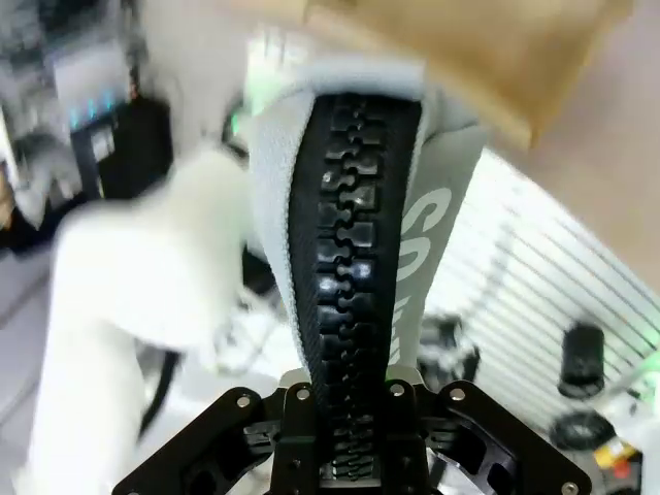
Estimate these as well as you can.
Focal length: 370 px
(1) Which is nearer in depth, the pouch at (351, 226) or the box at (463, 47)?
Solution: the pouch
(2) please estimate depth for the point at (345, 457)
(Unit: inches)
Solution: approximately 3.9in
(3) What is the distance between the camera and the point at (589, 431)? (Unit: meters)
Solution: approximately 0.620m
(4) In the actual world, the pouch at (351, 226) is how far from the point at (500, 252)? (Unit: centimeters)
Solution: approximately 51.8cm
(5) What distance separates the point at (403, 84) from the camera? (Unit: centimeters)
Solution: approximately 7.8cm
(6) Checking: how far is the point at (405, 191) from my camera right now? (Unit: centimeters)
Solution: approximately 7.8cm
